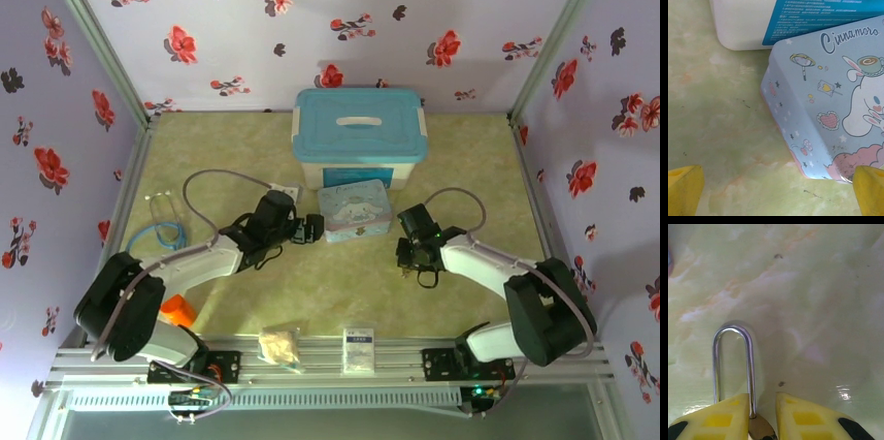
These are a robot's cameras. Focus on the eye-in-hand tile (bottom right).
Up or down relative to the camera picture to get the arm pointing at the padlock at (731, 359)?
=> up
How far apart sideways are the gripper tips and the padlock at (731, 359), and in what direction in cm?
=> left: 1.8 centimeters
How much more forward travel do the fingers need to be level with the padlock at (731, 359) in cm?
=> about 2.0 centimeters
